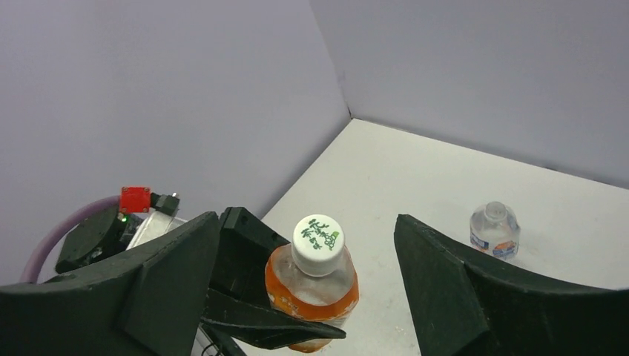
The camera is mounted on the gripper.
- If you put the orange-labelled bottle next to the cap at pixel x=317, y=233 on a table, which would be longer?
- The orange-labelled bottle
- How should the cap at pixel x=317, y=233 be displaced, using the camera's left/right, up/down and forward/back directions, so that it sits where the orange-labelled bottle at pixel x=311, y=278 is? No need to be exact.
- 0 centimeters to the left, 3 centimeters down and 1 centimeter forward
